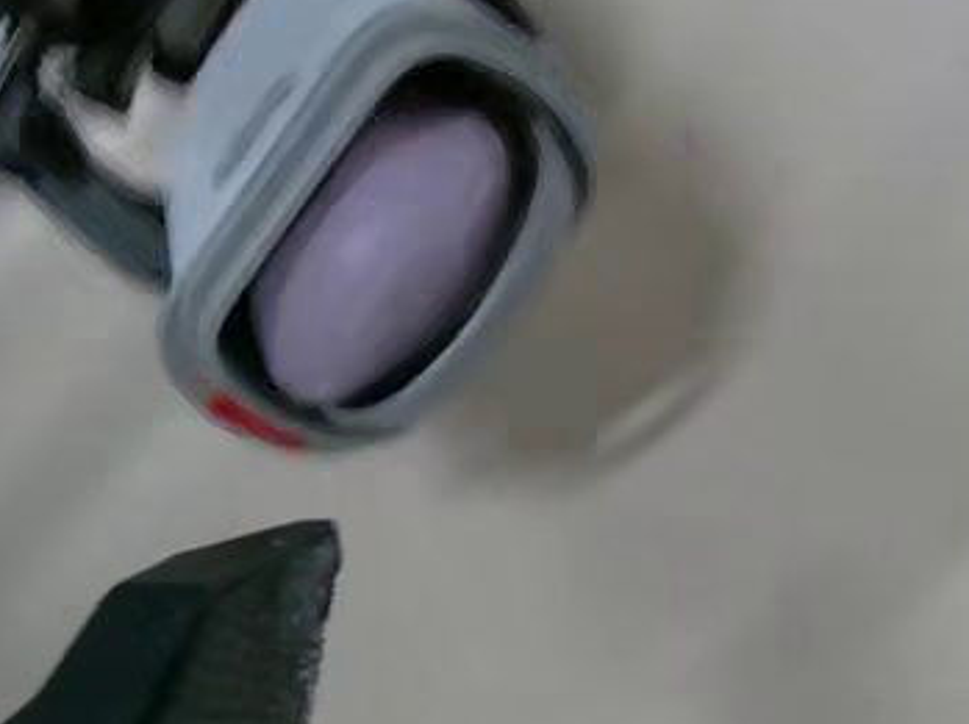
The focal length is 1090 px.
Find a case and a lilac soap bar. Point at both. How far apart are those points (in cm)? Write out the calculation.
Case: pixel (276, 140), depth ≈ 14.2 cm
Lilac soap bar: pixel (390, 253), depth ≈ 14.6 cm
Offset in the image plane ≈ 2.0 cm
Depth offset = 14.6 - 14.2 = 0.4 cm
Distance = √(offset in the image plane² + depth offset²) = √(2.0² + 0.4²) = 2.0 cm
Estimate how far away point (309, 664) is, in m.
0.094
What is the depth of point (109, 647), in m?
0.069
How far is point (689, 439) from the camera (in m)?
0.195
